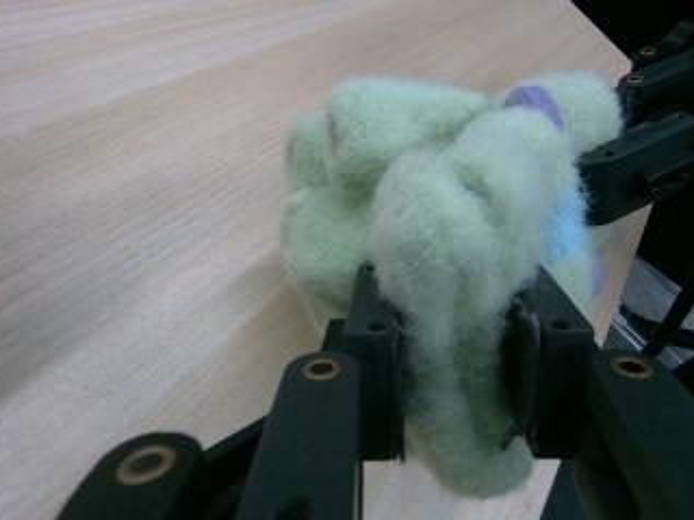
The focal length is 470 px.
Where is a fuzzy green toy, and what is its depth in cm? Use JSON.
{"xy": [437, 189], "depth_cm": 7.4}
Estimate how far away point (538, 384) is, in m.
0.073
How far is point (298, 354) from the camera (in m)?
0.139
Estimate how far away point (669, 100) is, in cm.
16.9
